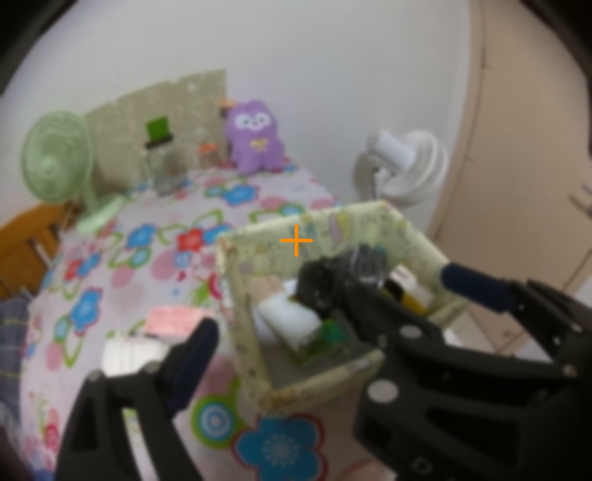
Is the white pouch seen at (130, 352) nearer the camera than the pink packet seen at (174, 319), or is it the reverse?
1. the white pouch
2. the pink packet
1
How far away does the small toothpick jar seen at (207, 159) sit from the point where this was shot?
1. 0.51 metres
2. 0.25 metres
1
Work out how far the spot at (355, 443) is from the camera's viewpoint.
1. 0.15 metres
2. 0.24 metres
1
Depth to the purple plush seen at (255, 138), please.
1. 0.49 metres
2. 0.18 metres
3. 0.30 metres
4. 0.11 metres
1
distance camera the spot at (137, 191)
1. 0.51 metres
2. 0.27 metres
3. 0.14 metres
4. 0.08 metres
1
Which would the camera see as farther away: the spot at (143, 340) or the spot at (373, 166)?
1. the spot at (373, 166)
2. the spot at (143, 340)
1
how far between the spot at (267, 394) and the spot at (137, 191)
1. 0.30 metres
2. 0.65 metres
2
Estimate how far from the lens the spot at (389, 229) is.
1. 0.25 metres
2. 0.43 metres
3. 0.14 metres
1
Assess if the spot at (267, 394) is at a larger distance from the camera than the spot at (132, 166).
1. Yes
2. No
2
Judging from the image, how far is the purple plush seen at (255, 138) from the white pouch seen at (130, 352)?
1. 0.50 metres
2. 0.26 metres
1
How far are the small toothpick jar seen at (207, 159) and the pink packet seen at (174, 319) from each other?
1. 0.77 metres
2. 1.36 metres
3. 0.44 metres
3
